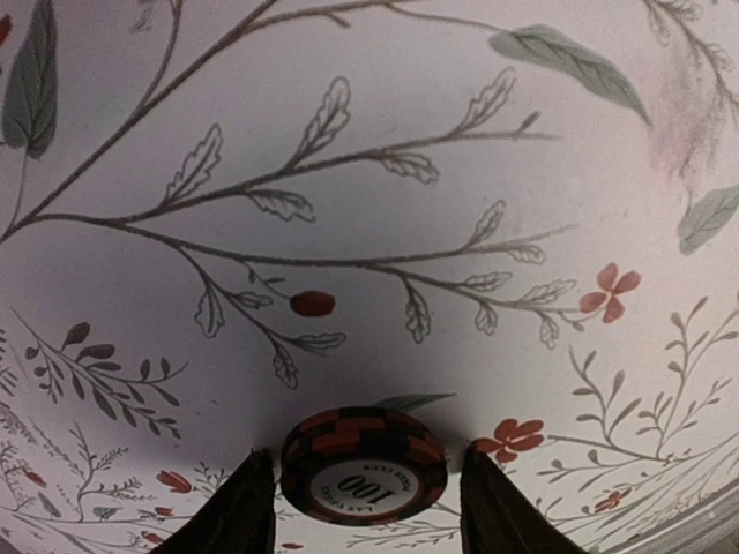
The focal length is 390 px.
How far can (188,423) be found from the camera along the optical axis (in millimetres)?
87

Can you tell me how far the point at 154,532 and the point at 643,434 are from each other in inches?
7.17

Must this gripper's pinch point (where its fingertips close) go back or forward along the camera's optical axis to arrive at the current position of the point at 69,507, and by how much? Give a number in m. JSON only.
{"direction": "forward", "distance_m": 0.022}

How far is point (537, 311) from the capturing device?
7.4 cm

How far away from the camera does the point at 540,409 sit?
3.43 inches

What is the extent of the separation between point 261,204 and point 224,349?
0.032 meters

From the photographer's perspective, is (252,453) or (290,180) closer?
(290,180)

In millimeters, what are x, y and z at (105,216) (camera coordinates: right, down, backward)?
(-50, -10, -63)

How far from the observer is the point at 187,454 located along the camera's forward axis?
0.093 m

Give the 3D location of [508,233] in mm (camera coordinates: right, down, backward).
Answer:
(26, -7, -67)

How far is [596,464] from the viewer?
0.101 m

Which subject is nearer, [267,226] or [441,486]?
[267,226]

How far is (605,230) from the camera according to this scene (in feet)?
0.219

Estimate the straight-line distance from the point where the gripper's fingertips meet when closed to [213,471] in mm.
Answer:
44

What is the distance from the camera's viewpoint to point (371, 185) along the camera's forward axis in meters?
0.063

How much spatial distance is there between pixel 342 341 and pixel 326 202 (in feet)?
0.091

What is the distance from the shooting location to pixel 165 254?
67 millimetres

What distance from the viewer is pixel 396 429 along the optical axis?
0.081m

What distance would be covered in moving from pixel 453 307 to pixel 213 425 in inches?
2.52

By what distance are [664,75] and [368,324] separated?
76 mm

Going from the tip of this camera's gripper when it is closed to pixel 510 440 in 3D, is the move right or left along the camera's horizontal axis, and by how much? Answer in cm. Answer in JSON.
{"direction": "right", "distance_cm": 3.8}

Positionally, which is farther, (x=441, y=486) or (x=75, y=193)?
(x=441, y=486)

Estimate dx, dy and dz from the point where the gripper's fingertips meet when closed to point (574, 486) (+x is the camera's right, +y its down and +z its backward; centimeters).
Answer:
(7.0, 2.1, -1.2)

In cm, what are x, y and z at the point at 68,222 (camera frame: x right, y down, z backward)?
(-6.0, -1.0, -6.3)

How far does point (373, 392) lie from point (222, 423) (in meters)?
0.038
